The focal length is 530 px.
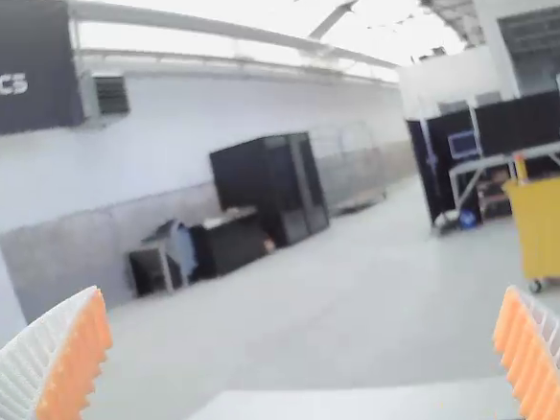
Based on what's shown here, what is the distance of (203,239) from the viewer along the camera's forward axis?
15.647ft

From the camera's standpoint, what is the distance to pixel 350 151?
689.8 centimetres

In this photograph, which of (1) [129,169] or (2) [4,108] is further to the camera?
(1) [129,169]

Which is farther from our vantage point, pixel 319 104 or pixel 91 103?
pixel 319 104

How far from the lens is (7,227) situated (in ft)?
10.763

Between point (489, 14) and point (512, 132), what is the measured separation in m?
1.346

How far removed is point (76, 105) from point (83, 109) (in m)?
0.079

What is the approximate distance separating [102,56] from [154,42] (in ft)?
1.901

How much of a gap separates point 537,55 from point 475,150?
170.9cm

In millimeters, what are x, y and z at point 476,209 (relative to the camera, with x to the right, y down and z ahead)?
(1839, -10, 4695)

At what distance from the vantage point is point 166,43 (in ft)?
14.545

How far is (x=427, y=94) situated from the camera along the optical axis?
623.0 cm

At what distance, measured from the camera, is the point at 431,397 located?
45.05 inches

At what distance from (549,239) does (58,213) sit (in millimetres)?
3408

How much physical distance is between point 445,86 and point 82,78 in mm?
4301

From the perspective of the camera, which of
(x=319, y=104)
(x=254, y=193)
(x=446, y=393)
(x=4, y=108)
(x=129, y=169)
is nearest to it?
(x=446, y=393)

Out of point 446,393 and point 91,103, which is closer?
point 446,393

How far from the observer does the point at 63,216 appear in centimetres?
370.5

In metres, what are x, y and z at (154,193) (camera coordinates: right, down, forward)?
(-1.085, -0.148, 4.480)

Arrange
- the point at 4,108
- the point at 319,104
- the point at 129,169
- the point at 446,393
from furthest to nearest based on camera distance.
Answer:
1. the point at 319,104
2. the point at 129,169
3. the point at 4,108
4. the point at 446,393

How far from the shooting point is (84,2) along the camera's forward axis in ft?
10.901

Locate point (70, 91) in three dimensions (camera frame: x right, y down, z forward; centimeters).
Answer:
(-156.1, -88.5, 354.1)

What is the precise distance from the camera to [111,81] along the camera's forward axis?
3850 millimetres
